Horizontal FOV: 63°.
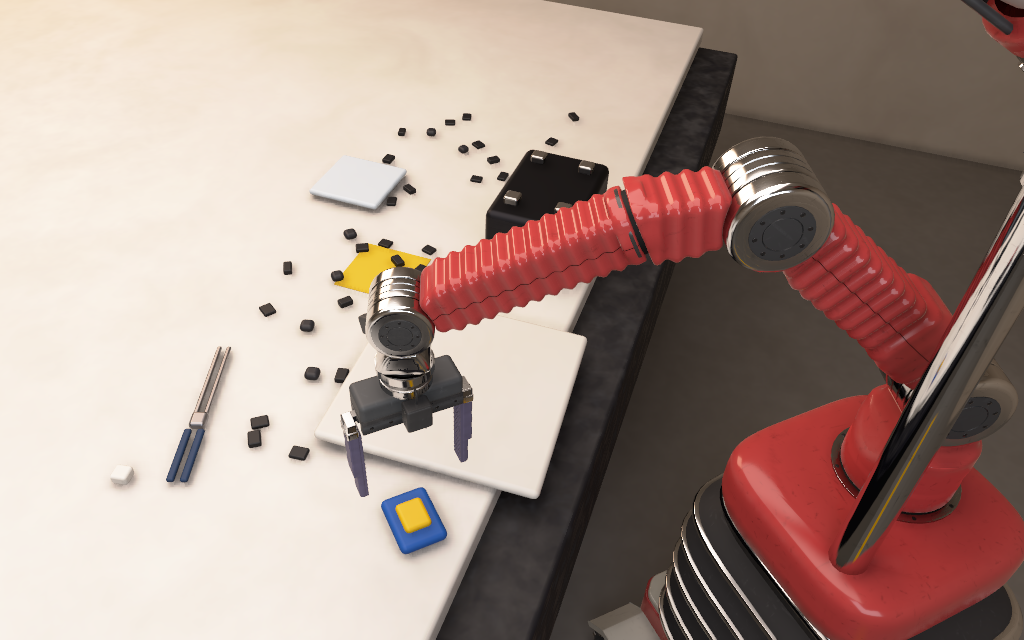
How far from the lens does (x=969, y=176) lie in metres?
3.38

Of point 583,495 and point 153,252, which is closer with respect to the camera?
point 583,495

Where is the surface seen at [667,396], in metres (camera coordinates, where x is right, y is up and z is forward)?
(0.451, -0.222, 2.404)

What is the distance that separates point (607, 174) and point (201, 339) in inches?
32.98

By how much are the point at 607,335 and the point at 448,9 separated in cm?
147.0

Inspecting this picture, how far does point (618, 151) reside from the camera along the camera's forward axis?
1977 millimetres

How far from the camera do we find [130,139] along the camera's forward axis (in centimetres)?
193.2

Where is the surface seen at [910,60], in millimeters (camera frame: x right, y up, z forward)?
(1587, 1033, 3303)

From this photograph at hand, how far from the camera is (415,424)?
0.97 m

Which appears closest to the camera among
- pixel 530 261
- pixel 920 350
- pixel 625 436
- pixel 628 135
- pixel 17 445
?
pixel 530 261

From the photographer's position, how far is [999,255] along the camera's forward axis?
28.67 inches

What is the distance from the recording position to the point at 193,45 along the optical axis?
2.31m

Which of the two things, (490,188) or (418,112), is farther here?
(418,112)

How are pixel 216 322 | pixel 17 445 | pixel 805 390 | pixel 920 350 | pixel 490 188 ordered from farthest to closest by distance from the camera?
pixel 805 390 → pixel 490 188 → pixel 216 322 → pixel 17 445 → pixel 920 350

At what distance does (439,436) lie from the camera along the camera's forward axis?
4.197 ft

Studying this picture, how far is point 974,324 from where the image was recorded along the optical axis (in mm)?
771

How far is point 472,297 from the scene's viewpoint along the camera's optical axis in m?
0.87

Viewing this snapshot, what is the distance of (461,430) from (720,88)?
5.328 feet

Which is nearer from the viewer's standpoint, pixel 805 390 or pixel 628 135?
pixel 628 135

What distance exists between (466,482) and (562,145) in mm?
1014

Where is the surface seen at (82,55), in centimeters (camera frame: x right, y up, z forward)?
(-116.1, 71.5, 224.2)

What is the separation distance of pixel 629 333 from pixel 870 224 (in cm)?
193.4

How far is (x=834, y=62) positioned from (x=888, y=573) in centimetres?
286.0
